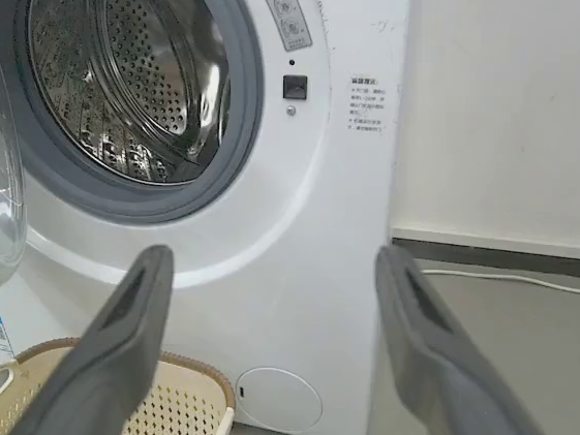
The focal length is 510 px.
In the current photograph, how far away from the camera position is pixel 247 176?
20.81 inches

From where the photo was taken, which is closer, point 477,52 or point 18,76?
point 18,76

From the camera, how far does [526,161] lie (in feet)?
3.183

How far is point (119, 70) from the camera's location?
0.885m

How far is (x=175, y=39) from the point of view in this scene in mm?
857

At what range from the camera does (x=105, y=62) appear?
2.780 ft

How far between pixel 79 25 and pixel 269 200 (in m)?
0.442

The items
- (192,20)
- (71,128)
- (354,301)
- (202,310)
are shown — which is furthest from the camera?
(192,20)

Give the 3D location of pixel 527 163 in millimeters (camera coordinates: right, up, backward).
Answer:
(440, 100, -972)

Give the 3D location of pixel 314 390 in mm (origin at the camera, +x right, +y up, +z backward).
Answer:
(30, -210, -616)

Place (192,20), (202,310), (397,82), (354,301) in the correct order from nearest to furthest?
(397,82)
(354,301)
(202,310)
(192,20)

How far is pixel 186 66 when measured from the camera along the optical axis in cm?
87.6

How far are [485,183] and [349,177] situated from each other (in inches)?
24.41

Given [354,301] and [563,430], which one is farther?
[563,430]

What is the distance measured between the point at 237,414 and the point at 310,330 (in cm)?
19.3

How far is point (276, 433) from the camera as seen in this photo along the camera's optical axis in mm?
707

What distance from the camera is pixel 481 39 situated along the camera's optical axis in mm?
897

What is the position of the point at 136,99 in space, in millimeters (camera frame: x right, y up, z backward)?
(-276, 213, -908)

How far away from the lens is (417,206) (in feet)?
3.485

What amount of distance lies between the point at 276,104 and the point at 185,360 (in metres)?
0.328

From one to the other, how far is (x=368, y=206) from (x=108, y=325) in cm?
41.4

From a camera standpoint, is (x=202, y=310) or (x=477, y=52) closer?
(x=202, y=310)

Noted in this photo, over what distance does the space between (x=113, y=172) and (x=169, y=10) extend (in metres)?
0.344
